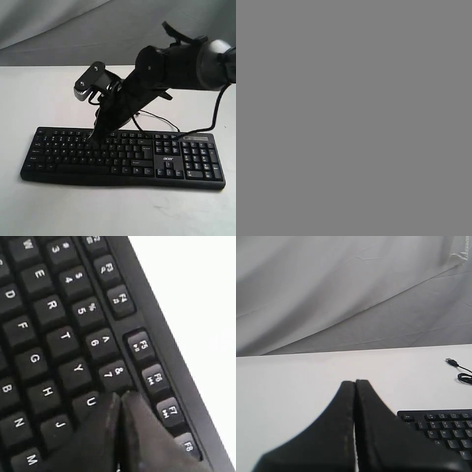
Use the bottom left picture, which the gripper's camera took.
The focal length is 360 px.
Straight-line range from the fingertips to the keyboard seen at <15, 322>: 0.099 meters.
